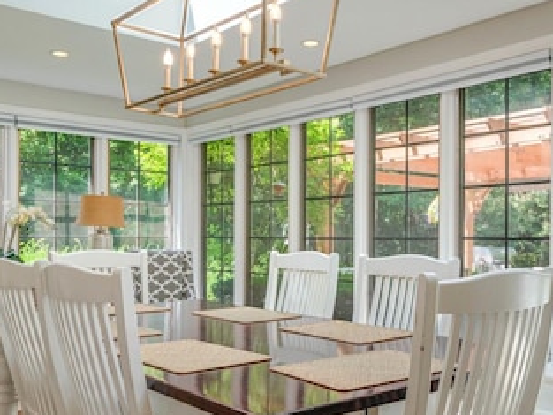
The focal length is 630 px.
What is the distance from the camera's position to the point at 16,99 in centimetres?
518

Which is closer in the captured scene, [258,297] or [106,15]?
[106,15]

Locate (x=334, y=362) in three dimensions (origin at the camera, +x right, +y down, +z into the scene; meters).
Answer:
(0.16, 0.43, 1.73)

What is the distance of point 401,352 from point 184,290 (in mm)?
3632

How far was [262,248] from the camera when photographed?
531cm

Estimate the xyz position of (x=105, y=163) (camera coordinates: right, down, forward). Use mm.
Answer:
(-1480, -382, 5661)

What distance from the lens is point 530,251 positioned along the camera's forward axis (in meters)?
3.33

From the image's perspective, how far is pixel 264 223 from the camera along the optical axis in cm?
529

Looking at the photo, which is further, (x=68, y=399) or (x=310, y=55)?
(x=310, y=55)

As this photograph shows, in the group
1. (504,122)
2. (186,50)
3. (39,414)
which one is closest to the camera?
(39,414)

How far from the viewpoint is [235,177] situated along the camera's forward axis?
219 inches

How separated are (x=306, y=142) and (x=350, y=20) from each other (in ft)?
4.93

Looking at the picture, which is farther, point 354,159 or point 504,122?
point 354,159

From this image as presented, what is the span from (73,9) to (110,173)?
2.20 meters

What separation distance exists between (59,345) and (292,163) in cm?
343

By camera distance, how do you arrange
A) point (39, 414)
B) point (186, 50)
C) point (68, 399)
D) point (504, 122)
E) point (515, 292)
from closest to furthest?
point (515, 292) < point (68, 399) < point (39, 414) < point (186, 50) < point (504, 122)

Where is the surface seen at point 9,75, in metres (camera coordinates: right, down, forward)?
(-2.00, -1.00, 4.99)

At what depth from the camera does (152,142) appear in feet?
19.5

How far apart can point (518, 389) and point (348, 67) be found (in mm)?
3360

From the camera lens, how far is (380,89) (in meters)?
4.18

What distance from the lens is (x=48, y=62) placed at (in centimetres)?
459

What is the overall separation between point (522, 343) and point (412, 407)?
0.34 m

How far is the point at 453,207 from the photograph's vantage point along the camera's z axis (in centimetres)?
374
